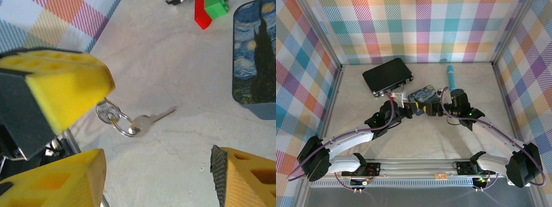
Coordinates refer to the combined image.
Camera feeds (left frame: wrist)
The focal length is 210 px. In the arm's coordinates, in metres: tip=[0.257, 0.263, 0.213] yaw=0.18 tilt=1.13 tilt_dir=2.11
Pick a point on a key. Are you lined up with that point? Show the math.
Key: pixel (151, 119)
Where the gripper would land if lowered straight down: (268, 186)
Gap right in the image ~ -0.172 m
Gap up in the image ~ 0.122 m
Image right, in the arm's axes = (cos(yaw), sin(yaw)) = (cos(0.18), sin(0.18)) = (0.984, 0.179)
Image up, in the arm's axes = (-sin(yaw), cos(yaw)) = (-0.179, 0.984)
Move = gap right * image right + gap up * image up = -0.172 * (0.984, 0.179) + 0.122 * (-0.179, 0.984) = (-0.191, 0.089) m
New position = tip + move = (0.257, 0.263) + (-0.191, 0.089) = (0.066, 0.352) m
Length of the move = sqrt((-0.191)**2 + 0.089**2) = 0.211 m
Lined up (within 0.02 m)? 0.211 >= 0.02, so no
